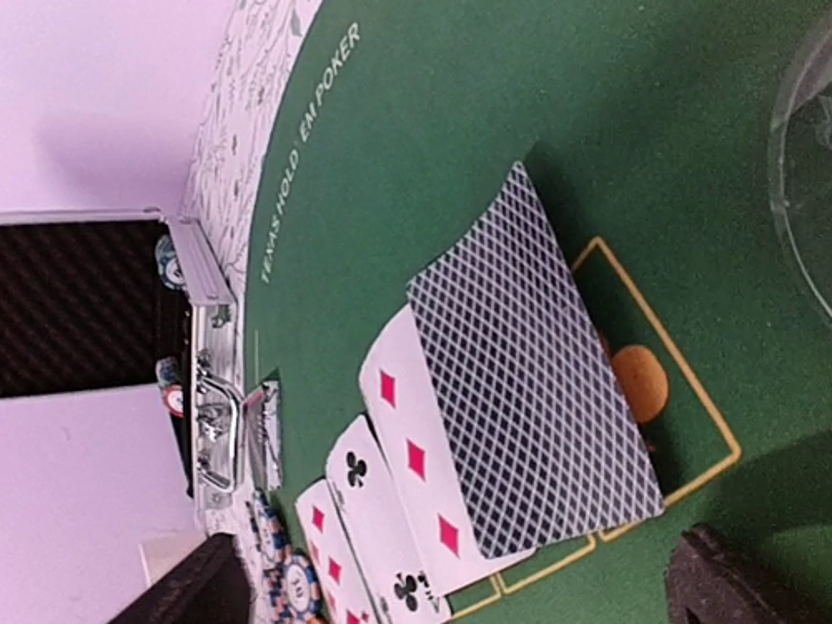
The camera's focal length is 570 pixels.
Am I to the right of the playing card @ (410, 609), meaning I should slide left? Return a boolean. True
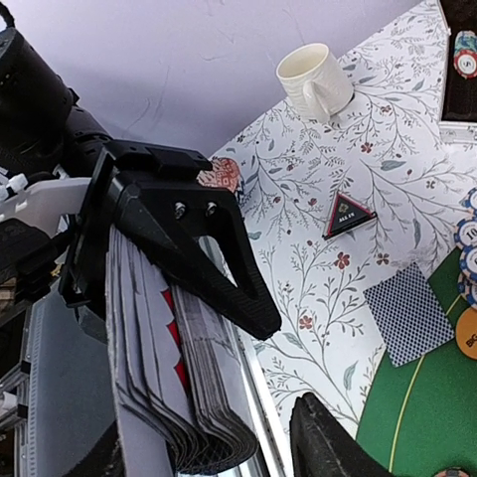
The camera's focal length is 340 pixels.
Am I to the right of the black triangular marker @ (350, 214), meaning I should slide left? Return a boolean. False
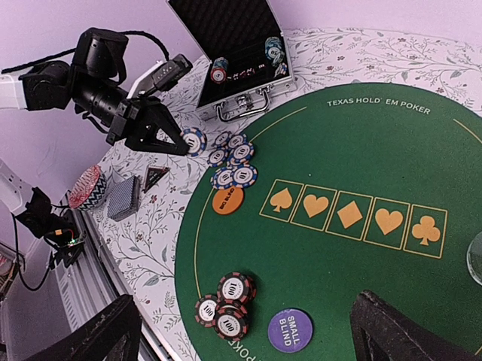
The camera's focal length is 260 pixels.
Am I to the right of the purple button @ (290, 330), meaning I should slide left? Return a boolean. False
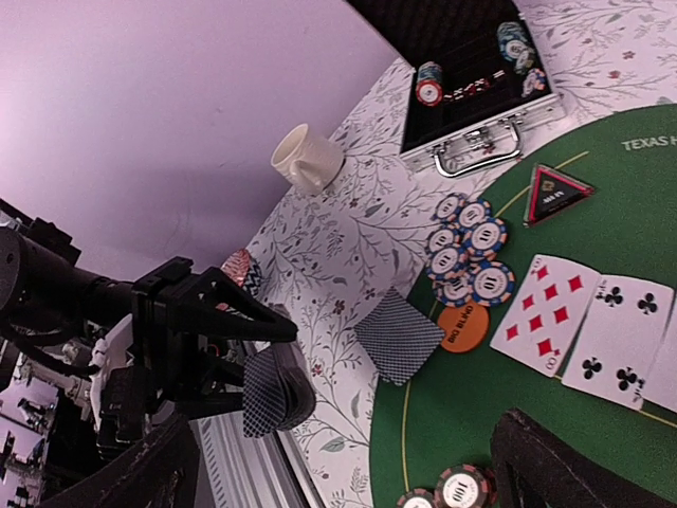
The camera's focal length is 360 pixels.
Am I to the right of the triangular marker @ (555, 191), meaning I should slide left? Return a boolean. False
